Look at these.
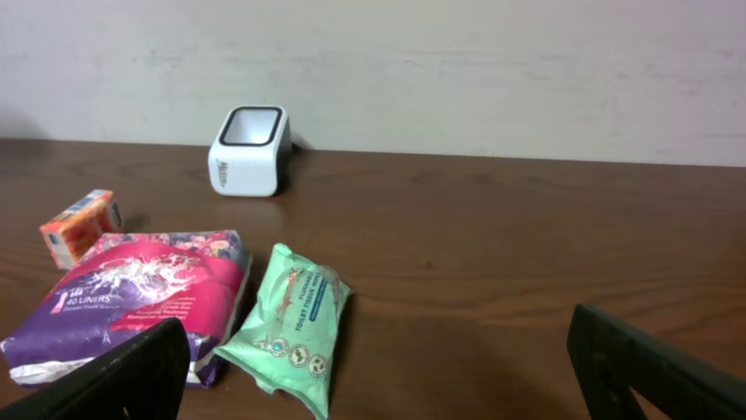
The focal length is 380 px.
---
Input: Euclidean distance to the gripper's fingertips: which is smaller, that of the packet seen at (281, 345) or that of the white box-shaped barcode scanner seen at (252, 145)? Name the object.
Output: The packet
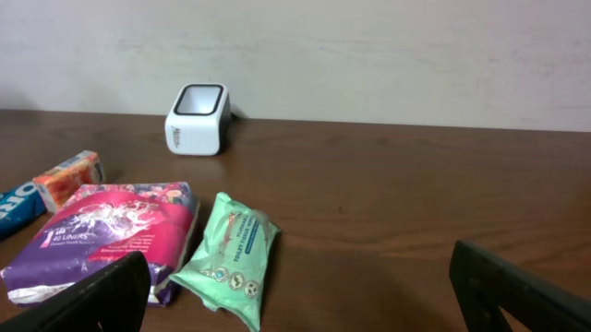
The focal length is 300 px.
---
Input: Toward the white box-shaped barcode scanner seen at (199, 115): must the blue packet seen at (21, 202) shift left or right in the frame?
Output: Right
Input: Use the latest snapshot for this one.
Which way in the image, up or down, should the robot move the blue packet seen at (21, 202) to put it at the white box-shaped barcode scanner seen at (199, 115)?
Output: Up
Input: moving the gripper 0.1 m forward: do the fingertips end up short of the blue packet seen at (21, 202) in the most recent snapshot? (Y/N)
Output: Y
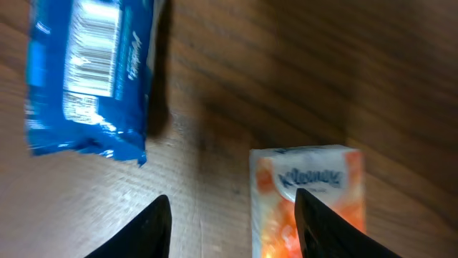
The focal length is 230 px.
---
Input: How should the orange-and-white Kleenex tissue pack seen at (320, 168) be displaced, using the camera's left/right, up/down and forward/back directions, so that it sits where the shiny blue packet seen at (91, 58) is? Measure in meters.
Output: Left: 0.099 m / up: 0.047 m / back: 0.026 m
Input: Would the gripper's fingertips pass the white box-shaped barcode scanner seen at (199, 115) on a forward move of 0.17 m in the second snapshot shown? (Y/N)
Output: N
